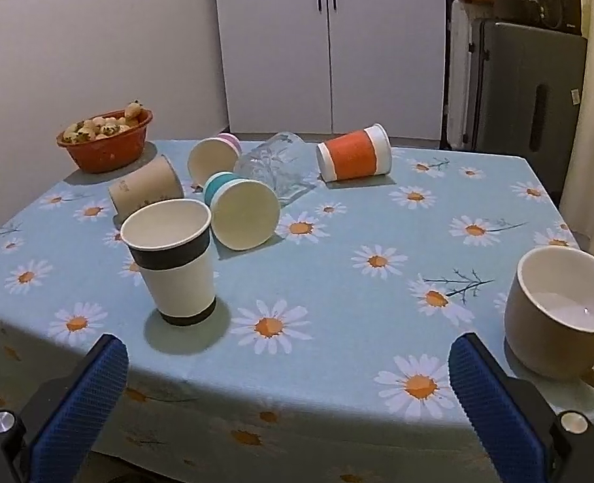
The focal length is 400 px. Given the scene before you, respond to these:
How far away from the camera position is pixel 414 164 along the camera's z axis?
1.935ft

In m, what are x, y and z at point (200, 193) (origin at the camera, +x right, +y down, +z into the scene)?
(-0.135, -0.066, 0.545)

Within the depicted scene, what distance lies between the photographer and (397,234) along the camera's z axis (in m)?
0.435

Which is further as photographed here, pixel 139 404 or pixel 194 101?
pixel 194 101

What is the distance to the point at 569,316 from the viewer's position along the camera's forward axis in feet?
0.907

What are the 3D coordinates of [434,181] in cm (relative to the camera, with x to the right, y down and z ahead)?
(19.4, -8.4, 54.0)

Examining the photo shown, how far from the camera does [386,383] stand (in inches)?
10.80

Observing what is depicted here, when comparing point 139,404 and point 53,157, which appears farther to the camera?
point 53,157

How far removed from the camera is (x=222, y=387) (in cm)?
28.0

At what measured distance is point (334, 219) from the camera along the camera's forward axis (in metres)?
0.469

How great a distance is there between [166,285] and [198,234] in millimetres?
52

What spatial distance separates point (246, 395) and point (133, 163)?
530 mm

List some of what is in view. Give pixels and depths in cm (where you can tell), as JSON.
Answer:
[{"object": "beige mug", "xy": [566, 313]}, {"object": "tan paper cup", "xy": [145, 187], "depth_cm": 47.1}, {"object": "blue daisy cloth", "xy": [356, 305], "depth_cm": 34.7}, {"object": "pink-based cup", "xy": [212, 156], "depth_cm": 52.7}, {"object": "orange-banded cup", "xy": [354, 155], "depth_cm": 51.8}, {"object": "clear glass", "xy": [278, 168]}]

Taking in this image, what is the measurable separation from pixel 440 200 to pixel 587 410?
0.327 metres

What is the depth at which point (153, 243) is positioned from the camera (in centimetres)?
31.4

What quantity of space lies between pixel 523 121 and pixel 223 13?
1.334 m

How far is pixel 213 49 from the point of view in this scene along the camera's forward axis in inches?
66.58

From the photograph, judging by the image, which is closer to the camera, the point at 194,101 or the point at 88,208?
the point at 88,208
